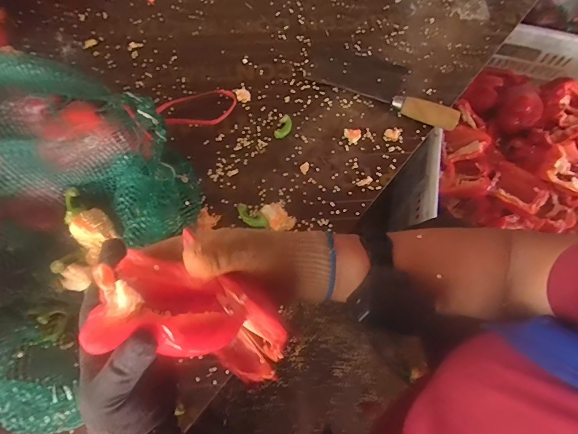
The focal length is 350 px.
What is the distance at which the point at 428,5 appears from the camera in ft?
2.05

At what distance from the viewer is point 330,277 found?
1.042 feet

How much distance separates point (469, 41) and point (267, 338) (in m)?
0.60

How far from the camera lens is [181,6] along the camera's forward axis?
61.4cm

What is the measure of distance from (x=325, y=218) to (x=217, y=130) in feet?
0.71

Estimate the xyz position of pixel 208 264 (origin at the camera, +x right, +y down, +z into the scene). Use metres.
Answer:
(-0.057, 0.034, 0.251)

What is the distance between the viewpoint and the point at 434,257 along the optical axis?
1.104 feet

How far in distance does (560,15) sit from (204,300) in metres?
1.19

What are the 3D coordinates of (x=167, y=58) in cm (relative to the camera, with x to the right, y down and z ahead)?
(-20.0, -26.1, 57.7)

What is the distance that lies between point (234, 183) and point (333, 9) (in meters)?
0.37

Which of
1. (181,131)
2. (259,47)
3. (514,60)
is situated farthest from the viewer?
(514,60)

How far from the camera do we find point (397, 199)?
0.88 metres

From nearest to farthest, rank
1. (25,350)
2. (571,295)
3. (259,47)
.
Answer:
1. (571,295)
2. (25,350)
3. (259,47)

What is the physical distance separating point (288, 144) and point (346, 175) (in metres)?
0.10

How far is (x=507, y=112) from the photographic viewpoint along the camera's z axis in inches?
27.86

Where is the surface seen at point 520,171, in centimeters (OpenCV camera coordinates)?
(40.7, -7.9, 61.4)

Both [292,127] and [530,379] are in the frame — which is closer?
[530,379]

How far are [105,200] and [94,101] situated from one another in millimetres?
133

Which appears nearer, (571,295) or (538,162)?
(571,295)

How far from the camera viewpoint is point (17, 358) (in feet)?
1.39

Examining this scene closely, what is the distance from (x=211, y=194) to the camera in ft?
1.63

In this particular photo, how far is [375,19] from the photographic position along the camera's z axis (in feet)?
2.02

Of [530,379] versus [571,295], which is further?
[571,295]
